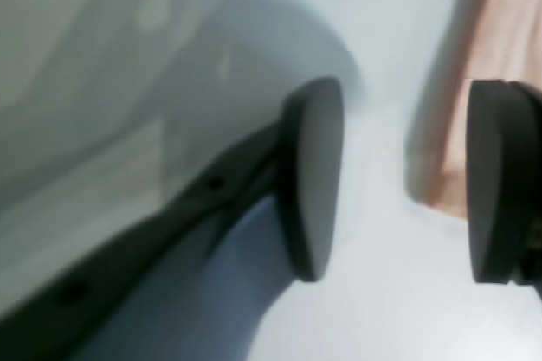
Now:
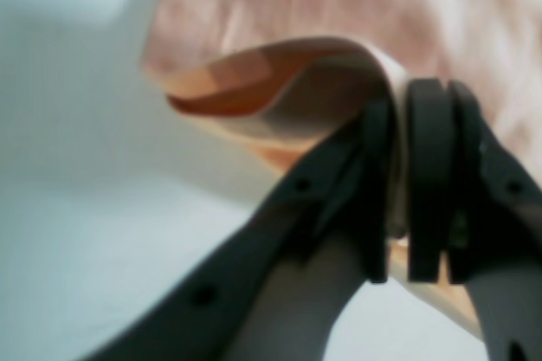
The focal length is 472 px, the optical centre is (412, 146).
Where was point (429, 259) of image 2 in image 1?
on the gripper
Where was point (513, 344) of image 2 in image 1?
on the gripper
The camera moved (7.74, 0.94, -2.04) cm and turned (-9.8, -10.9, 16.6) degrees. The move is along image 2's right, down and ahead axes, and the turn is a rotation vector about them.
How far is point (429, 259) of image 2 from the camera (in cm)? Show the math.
Same point in image 1: it moves with the camera, so can't triangulate
Estimated depth ≈ 9.6 cm
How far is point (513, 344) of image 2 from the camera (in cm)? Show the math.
Same point in image 1: it moves with the camera, so can't triangulate
Estimated depth ≈ 8.1 cm
